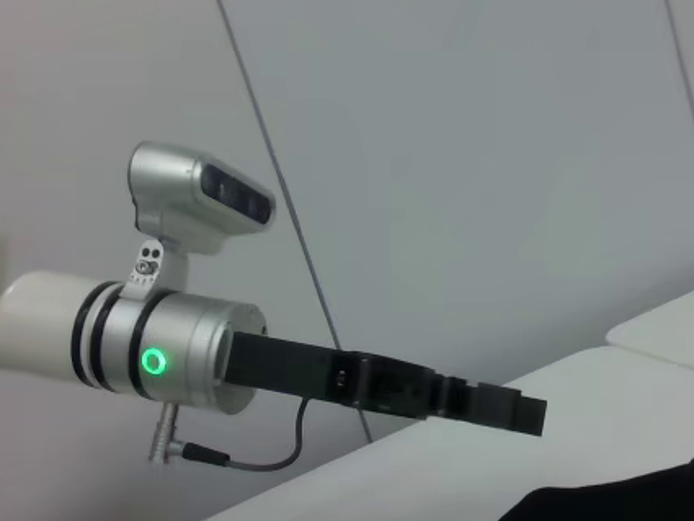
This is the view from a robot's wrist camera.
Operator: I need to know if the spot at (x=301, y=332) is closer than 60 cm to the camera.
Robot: no
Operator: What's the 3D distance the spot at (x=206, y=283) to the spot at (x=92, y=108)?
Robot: 16.8 cm
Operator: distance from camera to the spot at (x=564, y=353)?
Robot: 92.7 cm
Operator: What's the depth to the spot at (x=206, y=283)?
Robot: 83.8 cm
